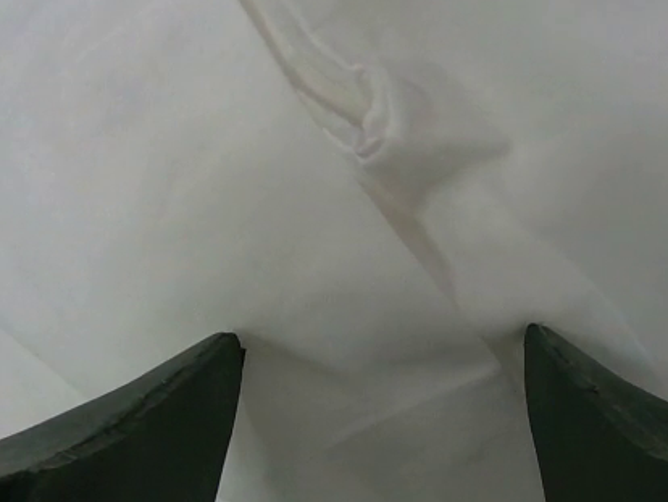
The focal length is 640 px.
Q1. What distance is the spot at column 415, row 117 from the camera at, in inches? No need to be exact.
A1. Its depth is about 6in.

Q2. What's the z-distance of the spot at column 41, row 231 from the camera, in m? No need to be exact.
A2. 0.20m.

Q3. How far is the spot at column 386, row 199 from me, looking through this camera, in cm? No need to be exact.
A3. Estimated at 15cm.

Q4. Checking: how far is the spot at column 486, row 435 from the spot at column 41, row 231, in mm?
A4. About 139mm.

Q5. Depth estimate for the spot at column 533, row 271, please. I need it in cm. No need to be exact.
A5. 14cm, roughly.

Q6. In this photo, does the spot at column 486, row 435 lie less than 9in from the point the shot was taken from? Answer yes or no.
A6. yes

